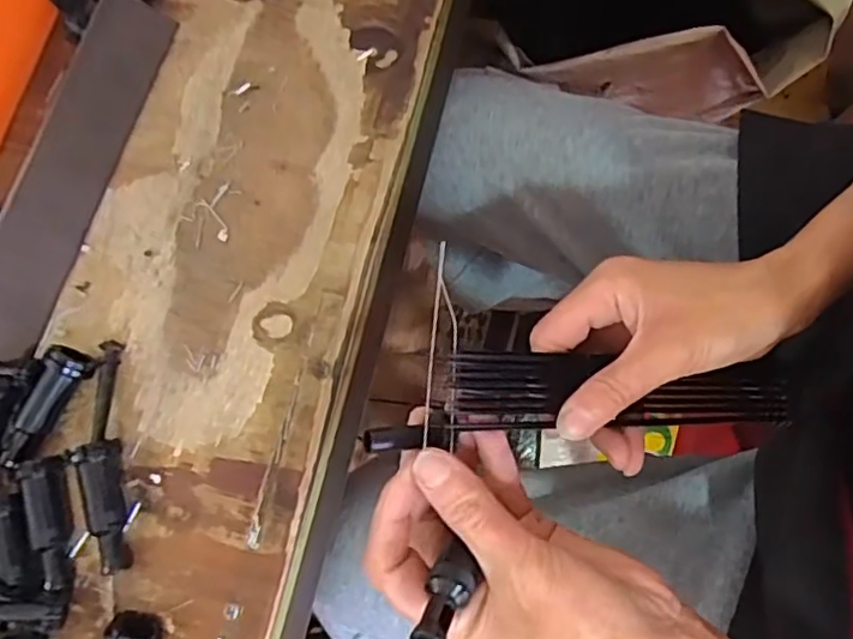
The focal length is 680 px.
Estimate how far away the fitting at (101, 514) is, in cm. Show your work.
Edge pixels: (94, 441), (110, 574)
Real size ~ 6.9 cm
Size in pixels = sqrt((110 - 94)**2 + (574 - 441)**2) = 134 px
Depth = focal length * real size / size in pixels = 680 * 6.9 / 134 = 35.0 cm
